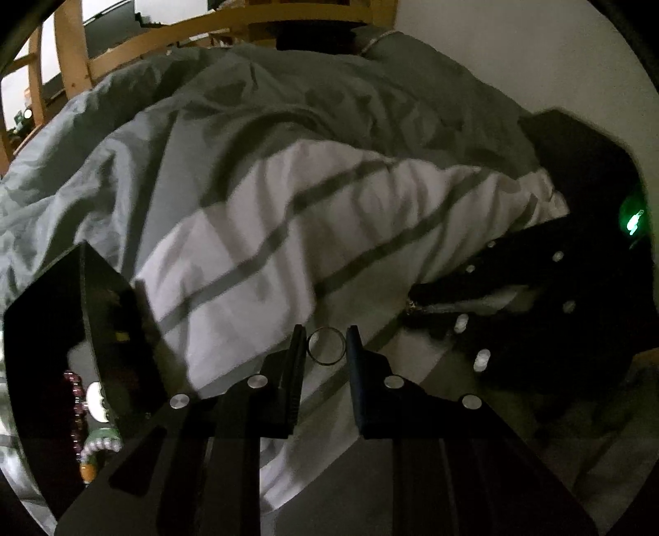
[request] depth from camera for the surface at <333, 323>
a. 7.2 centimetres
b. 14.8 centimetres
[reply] b
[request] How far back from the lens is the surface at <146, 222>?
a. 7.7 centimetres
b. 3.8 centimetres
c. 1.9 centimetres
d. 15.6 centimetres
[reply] d
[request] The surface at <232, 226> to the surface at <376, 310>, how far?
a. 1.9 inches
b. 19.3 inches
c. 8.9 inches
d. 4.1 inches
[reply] d
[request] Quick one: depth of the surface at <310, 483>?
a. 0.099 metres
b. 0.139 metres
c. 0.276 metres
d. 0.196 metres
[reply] a
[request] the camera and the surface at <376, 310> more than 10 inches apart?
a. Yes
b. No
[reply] b
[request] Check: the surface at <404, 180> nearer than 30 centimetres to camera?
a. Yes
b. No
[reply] a
